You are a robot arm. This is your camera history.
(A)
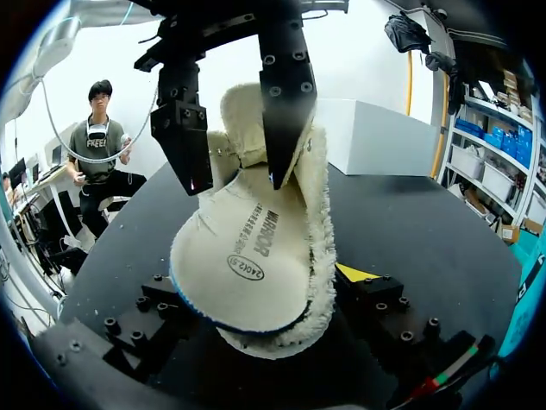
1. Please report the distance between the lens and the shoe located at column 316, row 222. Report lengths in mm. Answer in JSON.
{"value_mm": 105}
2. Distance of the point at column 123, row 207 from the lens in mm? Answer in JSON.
{"value_mm": 210}
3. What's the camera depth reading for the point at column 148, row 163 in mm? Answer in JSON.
{"value_mm": 1390}
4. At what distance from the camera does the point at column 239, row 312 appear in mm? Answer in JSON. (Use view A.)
{"value_mm": 64}
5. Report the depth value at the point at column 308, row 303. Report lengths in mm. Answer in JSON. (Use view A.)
{"value_mm": 79}
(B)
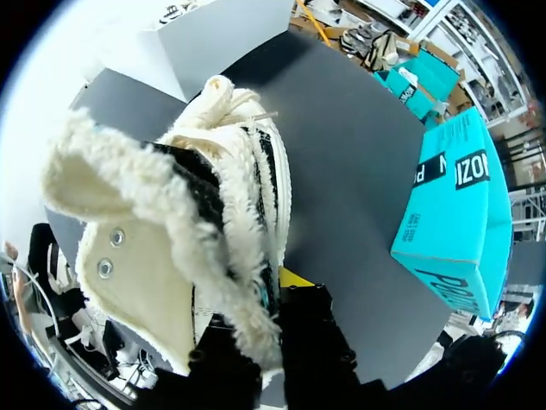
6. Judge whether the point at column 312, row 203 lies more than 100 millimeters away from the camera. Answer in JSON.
{"value": true}
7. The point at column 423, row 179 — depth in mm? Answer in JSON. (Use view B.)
{"value_mm": 227}
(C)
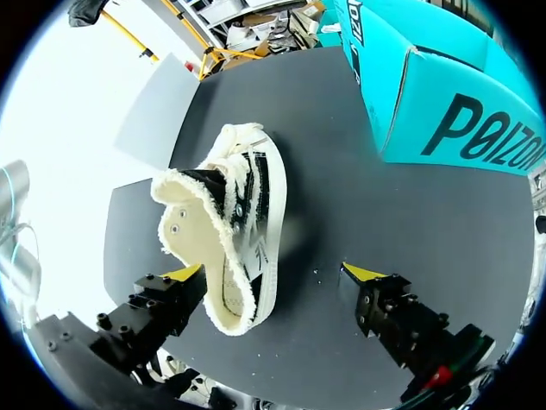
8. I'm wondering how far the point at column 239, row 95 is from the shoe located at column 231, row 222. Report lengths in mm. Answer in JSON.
{"value_mm": 300}
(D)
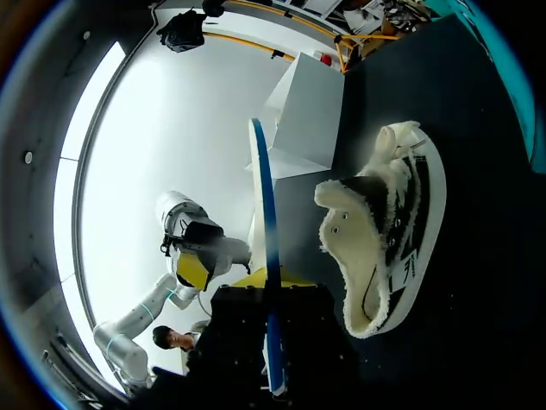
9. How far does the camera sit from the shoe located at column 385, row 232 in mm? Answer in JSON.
{"value_mm": 118}
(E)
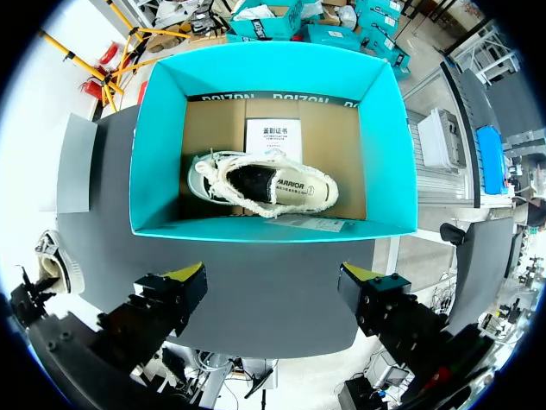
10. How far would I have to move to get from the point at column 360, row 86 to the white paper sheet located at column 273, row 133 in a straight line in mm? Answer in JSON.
{"value_mm": 202}
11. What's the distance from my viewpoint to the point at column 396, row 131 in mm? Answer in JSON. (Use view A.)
{"value_mm": 283}
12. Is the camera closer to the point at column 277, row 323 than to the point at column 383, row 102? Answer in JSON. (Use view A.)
{"value": true}
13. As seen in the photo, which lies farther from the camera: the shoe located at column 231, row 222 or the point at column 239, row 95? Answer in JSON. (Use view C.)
{"value": "point at column 239, row 95"}
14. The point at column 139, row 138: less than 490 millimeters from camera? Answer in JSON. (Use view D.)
{"value": false}
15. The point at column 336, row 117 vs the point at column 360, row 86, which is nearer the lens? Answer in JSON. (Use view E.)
{"value": "point at column 360, row 86"}
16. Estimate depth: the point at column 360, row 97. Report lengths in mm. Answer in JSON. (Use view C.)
{"value_mm": 221}
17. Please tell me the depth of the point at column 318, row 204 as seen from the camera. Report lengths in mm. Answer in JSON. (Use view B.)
{"value_mm": 229}
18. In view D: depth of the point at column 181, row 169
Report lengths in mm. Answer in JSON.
{"value_mm": 1383}
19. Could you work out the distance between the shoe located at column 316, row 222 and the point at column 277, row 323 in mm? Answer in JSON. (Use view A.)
{"value_mm": 61}
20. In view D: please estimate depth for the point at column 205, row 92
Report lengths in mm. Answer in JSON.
{"value_mm": 1351}
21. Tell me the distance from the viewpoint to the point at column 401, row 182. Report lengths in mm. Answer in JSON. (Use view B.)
{"value_mm": 249}
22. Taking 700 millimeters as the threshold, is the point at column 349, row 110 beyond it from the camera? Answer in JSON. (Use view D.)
{"value": false}
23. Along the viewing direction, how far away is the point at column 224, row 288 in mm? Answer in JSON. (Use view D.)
{"value_mm": 83}
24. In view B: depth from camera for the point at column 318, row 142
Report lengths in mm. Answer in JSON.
{"value_mm": 238}
